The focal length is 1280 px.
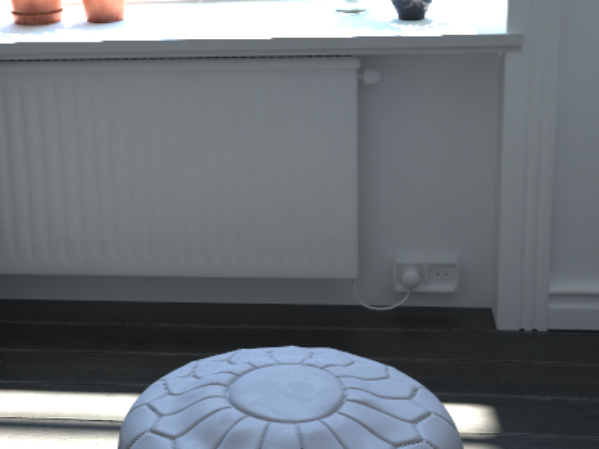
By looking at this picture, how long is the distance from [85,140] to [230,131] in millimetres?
380

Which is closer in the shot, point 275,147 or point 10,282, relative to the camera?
point 275,147

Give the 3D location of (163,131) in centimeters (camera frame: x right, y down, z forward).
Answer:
(-35, -24, 327)

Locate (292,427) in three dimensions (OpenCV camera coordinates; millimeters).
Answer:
(-13, 328, 2118)

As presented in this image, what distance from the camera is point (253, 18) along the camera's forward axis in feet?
11.0

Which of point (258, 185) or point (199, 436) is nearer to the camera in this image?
point (199, 436)

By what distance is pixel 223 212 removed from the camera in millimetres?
3342

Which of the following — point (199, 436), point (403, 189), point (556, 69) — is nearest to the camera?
point (199, 436)

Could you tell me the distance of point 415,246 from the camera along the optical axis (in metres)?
3.45

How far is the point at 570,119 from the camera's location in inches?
126

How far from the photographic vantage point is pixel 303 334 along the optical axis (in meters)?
3.34

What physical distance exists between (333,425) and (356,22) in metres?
1.42

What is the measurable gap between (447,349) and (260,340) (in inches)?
18.1

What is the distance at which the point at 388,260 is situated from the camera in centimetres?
347

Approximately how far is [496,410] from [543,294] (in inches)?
18.2

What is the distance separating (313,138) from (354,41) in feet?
0.94

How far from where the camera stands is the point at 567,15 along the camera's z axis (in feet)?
10.2

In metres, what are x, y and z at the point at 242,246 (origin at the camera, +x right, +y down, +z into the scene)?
(-0.15, 0.06, 3.37)

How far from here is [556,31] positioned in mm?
3102

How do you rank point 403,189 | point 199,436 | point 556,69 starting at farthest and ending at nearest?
1. point 403,189
2. point 556,69
3. point 199,436

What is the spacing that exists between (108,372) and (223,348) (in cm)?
31

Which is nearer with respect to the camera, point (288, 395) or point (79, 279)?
point (288, 395)

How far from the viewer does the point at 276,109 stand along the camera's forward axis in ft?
10.6
